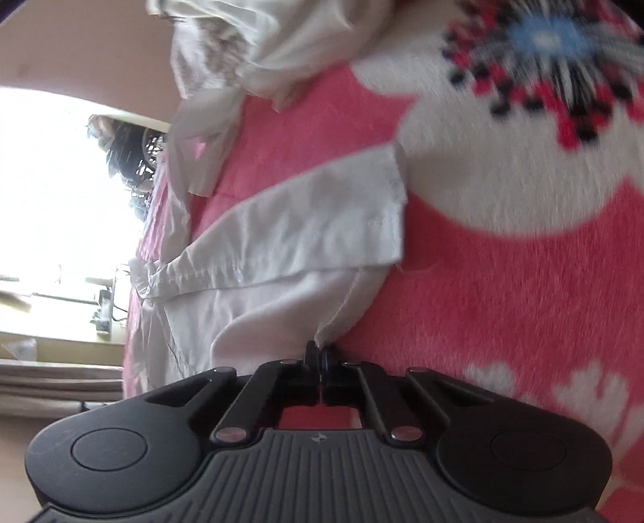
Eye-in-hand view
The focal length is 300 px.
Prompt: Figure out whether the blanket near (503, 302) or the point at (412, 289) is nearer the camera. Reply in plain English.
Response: Of the point at (412, 289) and the blanket near (503, 302), the lower depth value goes to the blanket near (503, 302).

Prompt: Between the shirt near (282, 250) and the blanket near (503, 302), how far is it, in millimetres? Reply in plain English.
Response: The segment joining the blanket near (503, 302) and the shirt near (282, 250) has a length of 124 millimetres.

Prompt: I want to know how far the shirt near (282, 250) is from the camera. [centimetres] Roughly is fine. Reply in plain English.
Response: The shirt near (282, 250) is at a depth of 18 centimetres.

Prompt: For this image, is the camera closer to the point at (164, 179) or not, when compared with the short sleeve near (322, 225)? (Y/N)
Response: N.

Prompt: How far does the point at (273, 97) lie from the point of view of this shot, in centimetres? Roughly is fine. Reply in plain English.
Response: From the lens, the point at (273, 97) is about 23 centimetres away.

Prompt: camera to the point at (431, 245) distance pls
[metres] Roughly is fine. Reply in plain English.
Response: The camera is separated from the point at (431, 245) by 0.12 metres.

